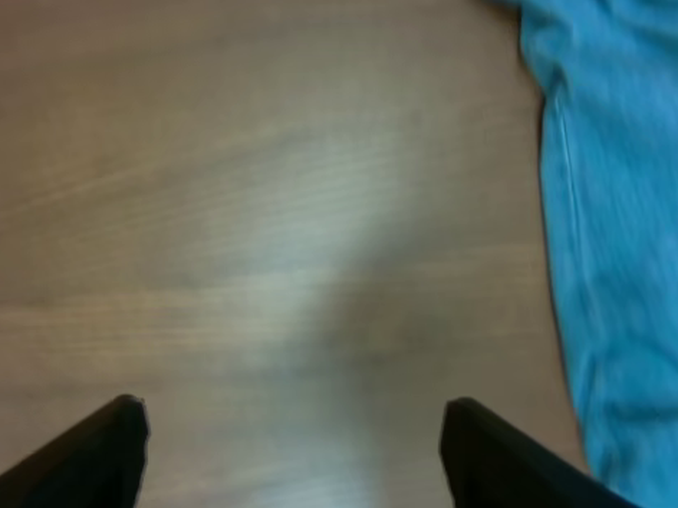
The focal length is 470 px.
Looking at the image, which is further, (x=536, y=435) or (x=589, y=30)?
(x=536, y=435)

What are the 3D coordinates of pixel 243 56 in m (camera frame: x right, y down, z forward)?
(-0.082, -0.168, 0.388)

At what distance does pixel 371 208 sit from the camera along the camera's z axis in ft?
1.280

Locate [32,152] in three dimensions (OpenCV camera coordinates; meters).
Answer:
(-0.274, -0.091, 0.388)

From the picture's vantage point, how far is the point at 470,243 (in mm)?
391

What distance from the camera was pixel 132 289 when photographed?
0.391m

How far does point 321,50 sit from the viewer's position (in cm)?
38.8

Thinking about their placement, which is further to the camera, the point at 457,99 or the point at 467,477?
the point at 457,99

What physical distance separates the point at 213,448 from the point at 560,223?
34.0cm

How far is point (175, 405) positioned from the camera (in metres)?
0.393

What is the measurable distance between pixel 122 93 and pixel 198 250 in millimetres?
153

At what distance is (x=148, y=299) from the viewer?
1.283ft

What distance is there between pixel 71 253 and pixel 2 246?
67 millimetres

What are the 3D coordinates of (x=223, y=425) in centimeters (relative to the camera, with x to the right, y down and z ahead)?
(-10.0, 14.8, 39.3)

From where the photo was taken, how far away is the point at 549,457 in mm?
69

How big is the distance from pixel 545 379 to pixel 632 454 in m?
0.073

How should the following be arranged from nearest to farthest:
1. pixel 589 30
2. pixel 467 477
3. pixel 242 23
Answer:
pixel 467 477
pixel 589 30
pixel 242 23

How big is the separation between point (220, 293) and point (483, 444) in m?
0.336

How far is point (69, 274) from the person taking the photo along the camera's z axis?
0.390 metres

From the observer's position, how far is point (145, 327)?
1.284 feet

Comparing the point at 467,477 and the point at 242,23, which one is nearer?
the point at 467,477

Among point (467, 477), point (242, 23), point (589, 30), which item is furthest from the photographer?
point (242, 23)

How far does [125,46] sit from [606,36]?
0.378m
